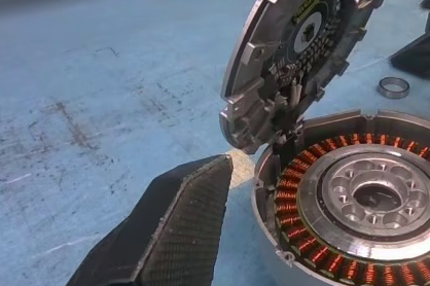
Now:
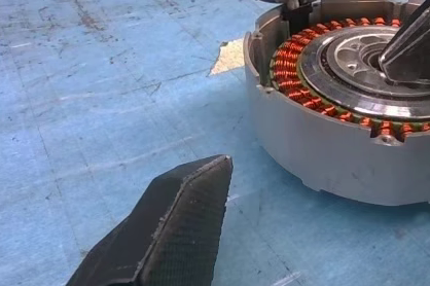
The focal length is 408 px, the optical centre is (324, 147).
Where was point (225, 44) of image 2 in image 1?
hidden
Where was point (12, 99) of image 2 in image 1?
[23, 249]
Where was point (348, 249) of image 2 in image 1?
out of view
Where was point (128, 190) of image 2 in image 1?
out of view
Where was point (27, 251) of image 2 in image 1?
out of view
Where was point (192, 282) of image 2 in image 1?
on the gripper
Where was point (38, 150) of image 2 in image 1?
out of view
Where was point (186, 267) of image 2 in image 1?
on the gripper
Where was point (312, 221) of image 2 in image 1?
out of view
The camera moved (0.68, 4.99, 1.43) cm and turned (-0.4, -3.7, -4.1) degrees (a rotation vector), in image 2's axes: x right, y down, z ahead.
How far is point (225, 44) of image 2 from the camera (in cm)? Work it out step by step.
Match in image 1: hidden, so can't triangulate
Depth ≈ 19.4 cm
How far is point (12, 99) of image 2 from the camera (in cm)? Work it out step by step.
Match in image 1: (23, 249)
Lens distortion: too large to triangulate
Depth ≈ 15.3 cm
